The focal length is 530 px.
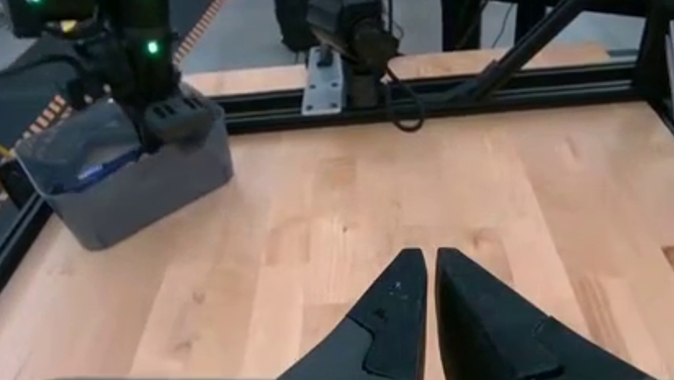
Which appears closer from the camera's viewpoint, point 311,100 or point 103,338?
point 103,338

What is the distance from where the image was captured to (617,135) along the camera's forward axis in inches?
23.75

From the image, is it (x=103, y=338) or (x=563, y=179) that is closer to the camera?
(x=103, y=338)

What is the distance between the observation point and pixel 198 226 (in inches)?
22.67

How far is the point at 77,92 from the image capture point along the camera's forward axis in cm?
48.3

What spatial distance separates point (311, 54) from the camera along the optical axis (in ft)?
2.61

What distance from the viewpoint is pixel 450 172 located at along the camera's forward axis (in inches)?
23.20

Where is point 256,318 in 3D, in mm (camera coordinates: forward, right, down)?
(471, -70, 112)

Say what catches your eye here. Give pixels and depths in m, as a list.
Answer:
- bin [120,169]: 0.533 m

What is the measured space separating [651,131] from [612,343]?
31.7 centimetres

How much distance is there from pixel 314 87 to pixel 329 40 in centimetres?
11.0

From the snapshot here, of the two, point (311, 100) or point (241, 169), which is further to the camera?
point (311, 100)

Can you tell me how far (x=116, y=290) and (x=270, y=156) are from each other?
0.23 m

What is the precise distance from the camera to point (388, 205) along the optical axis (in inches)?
22.10

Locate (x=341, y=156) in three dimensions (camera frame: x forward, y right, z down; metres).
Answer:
(0.640, 0.006, -0.040)

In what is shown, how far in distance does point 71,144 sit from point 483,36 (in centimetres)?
68.8

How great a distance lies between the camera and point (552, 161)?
58.2 centimetres

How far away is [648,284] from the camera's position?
43.9 centimetres
